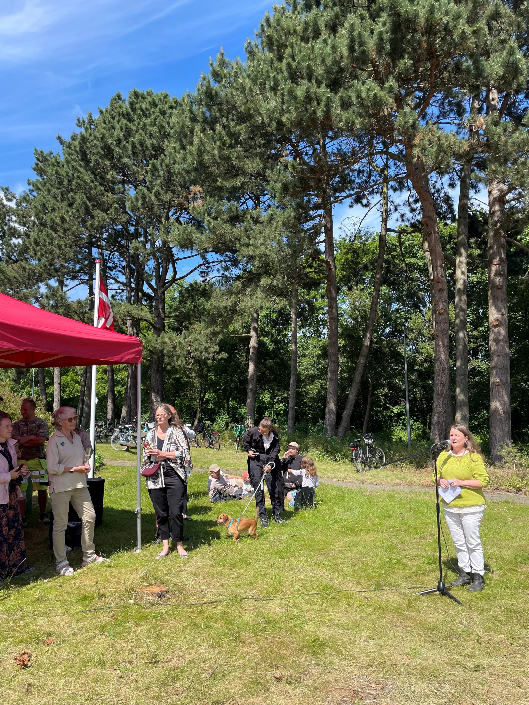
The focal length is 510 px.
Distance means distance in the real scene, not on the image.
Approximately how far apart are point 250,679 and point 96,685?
3.02ft

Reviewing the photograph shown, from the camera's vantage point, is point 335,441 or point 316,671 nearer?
point 316,671

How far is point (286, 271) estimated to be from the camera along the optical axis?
1344 cm

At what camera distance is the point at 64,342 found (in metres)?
5.03

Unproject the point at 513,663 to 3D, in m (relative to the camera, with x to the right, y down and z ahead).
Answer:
(1.64, 2.05, 3.35)

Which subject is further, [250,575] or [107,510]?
[107,510]

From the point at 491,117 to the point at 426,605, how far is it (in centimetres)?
935

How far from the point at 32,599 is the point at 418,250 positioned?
27.1m

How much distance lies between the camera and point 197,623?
3867 millimetres

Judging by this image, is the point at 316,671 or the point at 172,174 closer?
the point at 316,671

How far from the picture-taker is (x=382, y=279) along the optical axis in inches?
853

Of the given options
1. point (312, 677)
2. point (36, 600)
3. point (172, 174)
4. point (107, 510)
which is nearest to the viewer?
point (312, 677)

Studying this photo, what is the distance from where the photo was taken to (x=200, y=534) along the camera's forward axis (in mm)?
6391

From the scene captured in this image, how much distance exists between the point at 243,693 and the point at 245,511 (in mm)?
4388

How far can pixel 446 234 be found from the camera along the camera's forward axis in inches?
931

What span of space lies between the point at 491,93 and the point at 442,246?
8.97m

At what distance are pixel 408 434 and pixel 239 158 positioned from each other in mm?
13094

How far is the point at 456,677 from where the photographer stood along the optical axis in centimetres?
318

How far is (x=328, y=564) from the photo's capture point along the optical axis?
529 cm

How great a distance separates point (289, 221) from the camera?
41.9ft

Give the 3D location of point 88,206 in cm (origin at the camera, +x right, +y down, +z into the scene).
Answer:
(-734, -609, 2125)

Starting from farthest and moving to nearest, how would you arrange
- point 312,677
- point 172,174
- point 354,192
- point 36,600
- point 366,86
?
point 172,174
point 354,192
point 366,86
point 36,600
point 312,677

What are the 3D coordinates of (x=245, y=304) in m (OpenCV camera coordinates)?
(-0.55, -1.37, 14.54)
